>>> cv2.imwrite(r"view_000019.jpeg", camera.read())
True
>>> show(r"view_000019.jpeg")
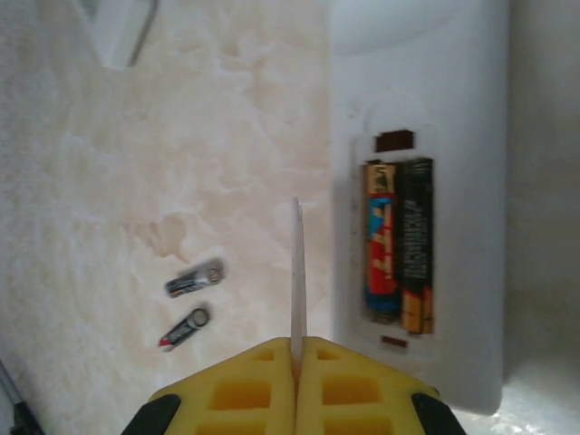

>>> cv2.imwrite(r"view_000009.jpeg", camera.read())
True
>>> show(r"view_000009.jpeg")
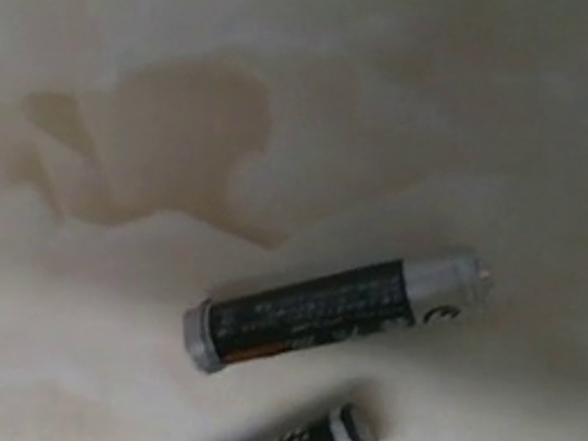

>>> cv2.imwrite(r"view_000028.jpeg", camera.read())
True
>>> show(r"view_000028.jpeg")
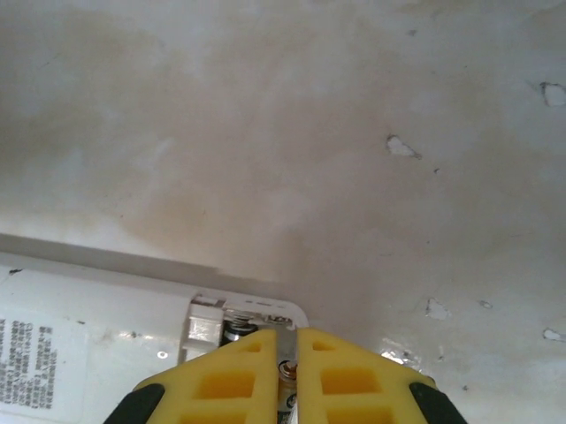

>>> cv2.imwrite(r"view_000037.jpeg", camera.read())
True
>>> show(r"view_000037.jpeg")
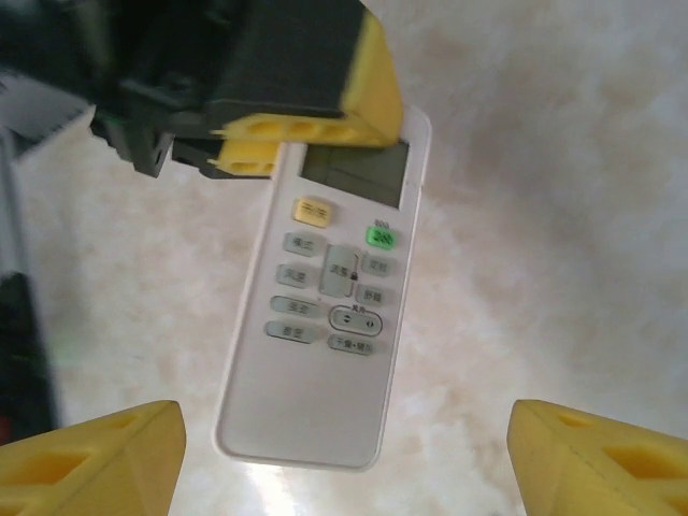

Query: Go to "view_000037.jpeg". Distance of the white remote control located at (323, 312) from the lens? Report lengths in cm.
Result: 13.4 cm
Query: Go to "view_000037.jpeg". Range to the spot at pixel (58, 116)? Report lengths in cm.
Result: 52.0 cm
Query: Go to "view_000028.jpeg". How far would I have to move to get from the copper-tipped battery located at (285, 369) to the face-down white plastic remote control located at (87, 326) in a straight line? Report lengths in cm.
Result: 5.9 cm
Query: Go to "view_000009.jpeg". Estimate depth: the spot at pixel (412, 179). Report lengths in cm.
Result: 13.1 cm
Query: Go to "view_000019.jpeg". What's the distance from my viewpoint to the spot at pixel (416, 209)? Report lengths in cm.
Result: 9.3 cm
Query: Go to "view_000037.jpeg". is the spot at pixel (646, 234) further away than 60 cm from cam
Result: Nope
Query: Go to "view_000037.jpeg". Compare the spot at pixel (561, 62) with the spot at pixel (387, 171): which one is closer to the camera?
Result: The spot at pixel (387, 171)
